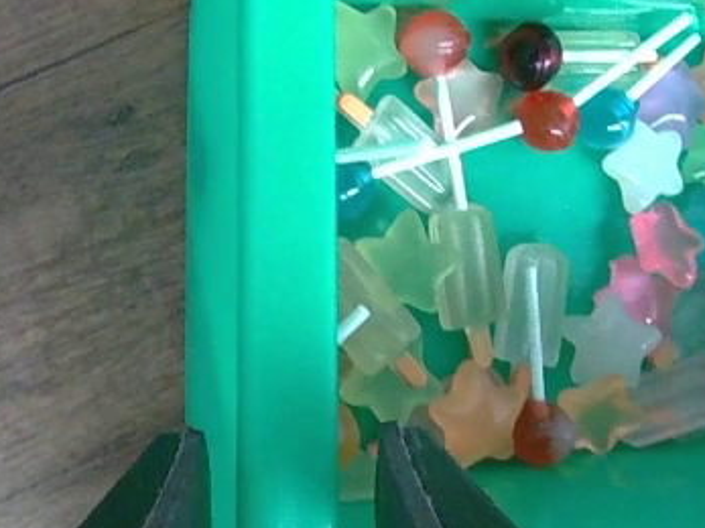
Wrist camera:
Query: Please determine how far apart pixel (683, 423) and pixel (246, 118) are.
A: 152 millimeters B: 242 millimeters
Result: A
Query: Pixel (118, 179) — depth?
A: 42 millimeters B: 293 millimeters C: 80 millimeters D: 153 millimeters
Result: D
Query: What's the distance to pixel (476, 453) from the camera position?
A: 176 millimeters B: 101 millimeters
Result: A
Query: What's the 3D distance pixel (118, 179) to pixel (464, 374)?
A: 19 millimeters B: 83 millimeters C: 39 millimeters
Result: B
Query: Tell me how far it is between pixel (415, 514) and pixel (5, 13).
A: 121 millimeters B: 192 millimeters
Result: A
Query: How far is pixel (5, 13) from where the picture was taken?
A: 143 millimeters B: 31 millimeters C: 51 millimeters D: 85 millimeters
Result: A
